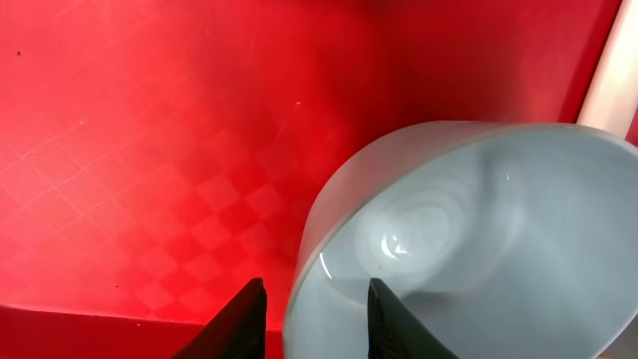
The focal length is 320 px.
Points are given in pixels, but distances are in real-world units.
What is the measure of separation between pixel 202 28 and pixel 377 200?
0.084 m

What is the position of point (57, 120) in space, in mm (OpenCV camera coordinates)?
(-82, -19, 101)

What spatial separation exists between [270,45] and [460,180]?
0.088 m

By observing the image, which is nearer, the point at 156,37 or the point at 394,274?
the point at 156,37

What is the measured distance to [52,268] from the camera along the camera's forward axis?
0.399ft

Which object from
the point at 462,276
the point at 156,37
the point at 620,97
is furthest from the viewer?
the point at 462,276

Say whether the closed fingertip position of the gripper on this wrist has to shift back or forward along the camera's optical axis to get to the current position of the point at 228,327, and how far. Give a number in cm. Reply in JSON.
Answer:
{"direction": "back", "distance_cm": 3.0}

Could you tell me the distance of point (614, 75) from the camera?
11.6 cm

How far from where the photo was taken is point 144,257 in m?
0.126

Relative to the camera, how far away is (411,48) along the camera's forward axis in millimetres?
108

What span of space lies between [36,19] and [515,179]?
168 mm

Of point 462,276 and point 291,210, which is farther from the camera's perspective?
point 462,276

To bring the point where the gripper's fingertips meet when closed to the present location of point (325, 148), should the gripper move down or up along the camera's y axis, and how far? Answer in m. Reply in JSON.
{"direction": "up", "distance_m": 0.046}

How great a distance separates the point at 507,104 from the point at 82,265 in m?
0.174

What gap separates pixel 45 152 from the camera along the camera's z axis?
0.341 feet

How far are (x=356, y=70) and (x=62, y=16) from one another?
0.087 metres

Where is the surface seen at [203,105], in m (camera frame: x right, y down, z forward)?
(-0.038, -0.025, 0.105)

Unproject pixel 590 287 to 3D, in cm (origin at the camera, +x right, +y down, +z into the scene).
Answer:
(10.2, 4.0, 12.0)

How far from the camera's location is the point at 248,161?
0.116 m

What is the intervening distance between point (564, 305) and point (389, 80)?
11.2 cm

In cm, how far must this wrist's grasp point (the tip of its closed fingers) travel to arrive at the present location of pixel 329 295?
4.3

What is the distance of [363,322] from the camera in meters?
0.141

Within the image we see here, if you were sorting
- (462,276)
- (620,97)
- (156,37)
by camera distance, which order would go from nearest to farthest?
(156,37) → (620,97) → (462,276)

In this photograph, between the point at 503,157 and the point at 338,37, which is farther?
the point at 503,157

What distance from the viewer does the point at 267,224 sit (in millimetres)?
128

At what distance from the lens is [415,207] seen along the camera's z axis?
0.132 meters

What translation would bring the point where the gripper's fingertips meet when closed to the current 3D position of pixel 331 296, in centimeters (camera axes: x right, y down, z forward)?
(0.6, 1.5, 4.1)
